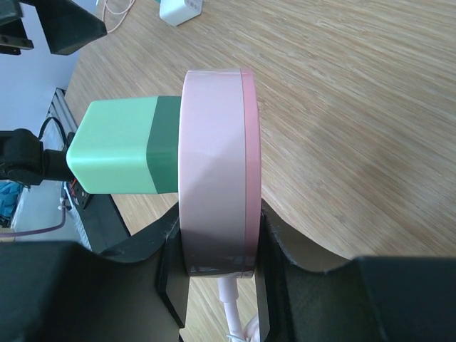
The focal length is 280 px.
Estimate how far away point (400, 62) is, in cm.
21.3
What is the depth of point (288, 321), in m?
0.063
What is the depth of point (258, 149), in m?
0.093
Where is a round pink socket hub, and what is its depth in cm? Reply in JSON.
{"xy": [219, 162], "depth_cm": 9.2}
